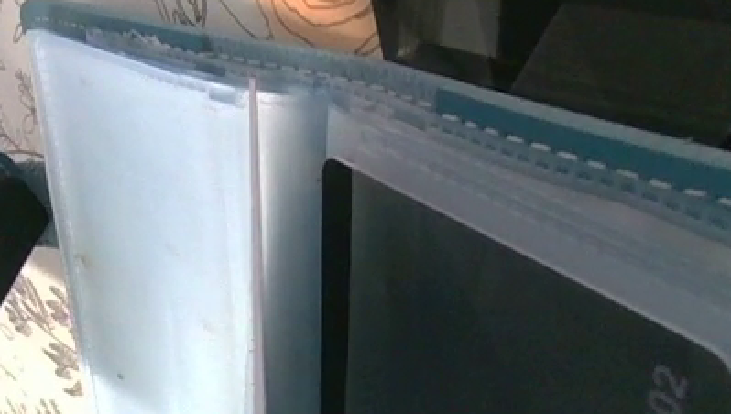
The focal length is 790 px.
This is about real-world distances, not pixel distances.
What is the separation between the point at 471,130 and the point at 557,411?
0.029 meters

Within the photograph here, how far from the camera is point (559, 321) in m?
0.078

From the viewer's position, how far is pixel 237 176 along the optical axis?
11.0 centimetres

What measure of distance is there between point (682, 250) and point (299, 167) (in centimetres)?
4.8

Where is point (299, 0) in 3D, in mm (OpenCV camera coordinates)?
(-9, -28, 107)

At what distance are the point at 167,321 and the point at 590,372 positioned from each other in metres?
0.084

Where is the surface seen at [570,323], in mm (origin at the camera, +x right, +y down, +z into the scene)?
(19, 11, 77)

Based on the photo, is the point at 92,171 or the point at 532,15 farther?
the point at 92,171

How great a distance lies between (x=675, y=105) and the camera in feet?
0.244

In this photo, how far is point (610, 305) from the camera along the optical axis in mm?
73

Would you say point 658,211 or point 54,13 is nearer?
point 658,211

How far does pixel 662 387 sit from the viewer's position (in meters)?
0.071

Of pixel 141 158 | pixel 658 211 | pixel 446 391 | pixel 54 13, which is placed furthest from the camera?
pixel 54 13

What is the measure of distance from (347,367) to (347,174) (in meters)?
0.027

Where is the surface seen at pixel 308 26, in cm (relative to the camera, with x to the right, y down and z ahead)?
(-0.8, -2.4, 10.7)

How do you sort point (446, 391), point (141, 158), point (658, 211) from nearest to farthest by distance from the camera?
point (658, 211) < point (446, 391) < point (141, 158)

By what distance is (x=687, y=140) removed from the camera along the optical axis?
74mm

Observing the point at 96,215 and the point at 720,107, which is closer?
the point at 720,107

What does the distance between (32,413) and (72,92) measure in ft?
0.511

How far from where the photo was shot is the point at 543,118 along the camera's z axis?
79 mm

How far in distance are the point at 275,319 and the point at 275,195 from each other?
1.8 cm

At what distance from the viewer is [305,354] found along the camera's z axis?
4.35 inches

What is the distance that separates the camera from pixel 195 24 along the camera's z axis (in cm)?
12.5
